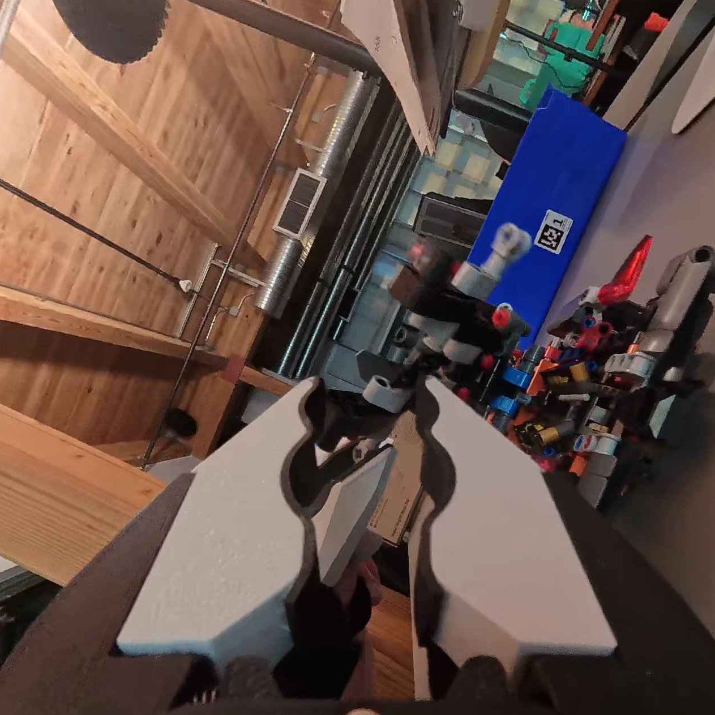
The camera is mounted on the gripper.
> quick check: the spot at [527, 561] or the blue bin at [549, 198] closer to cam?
the spot at [527, 561]
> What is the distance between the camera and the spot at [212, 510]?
8.1 centimeters
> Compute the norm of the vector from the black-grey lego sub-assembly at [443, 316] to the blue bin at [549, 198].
42.9 centimeters
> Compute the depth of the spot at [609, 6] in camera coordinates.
185.8 centimeters
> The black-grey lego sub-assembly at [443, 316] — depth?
15.3 centimeters
